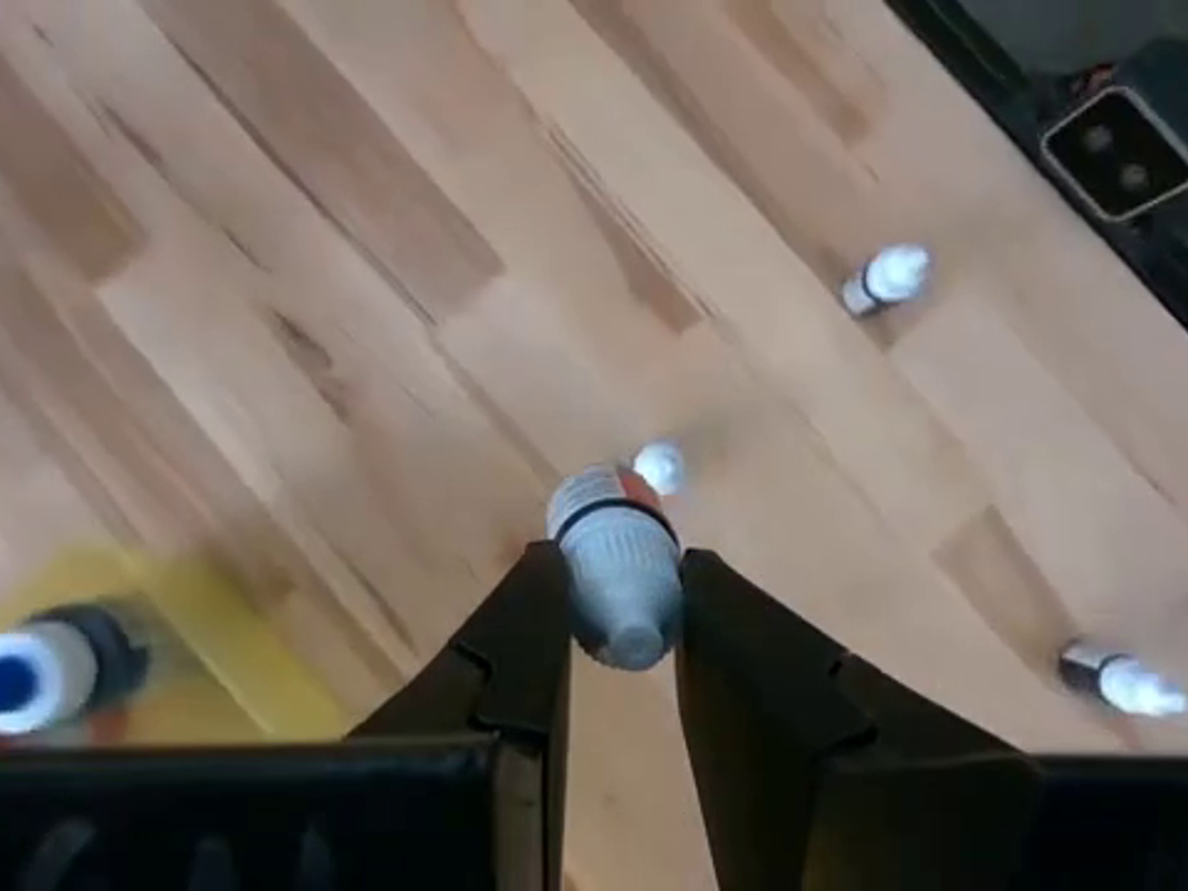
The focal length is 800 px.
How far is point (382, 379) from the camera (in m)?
0.311
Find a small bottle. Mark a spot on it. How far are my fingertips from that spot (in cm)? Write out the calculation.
Where the fingertips would meet: at (644, 593), depth ~ 11.0 cm
Small bottle: at (1100, 671), depth ~ 28.0 cm
Ahead = object depth - fingertip depth = 28.0 - 11.0 = 17.0 cm
Right of the fingertips ~ 17.7 cm
Down from the fingertips ~ 5.8 cm
Total distance = sqrt(ahead**2 + right**2 + down**2) = sqrt(17.0**2 + 17.7**2 + 5.8**2) = 25.2 cm
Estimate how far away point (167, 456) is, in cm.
31.1
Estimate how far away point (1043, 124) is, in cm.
30.1
